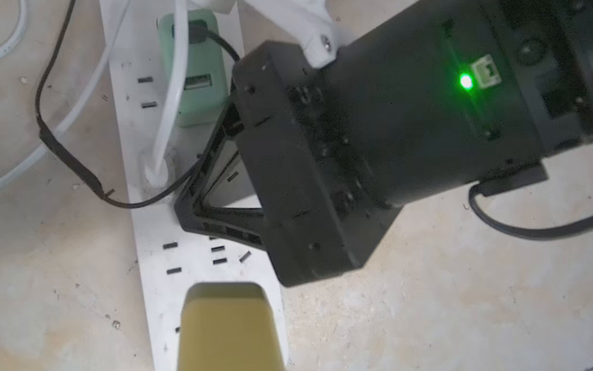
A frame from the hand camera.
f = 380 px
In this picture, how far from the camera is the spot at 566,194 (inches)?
approximately 12.8 in
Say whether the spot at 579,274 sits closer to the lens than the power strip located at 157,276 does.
no
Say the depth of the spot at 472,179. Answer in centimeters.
approximately 12.3 cm
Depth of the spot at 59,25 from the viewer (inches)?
approximately 7.3 in
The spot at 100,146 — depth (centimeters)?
approximately 19.6 cm
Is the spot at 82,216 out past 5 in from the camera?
yes
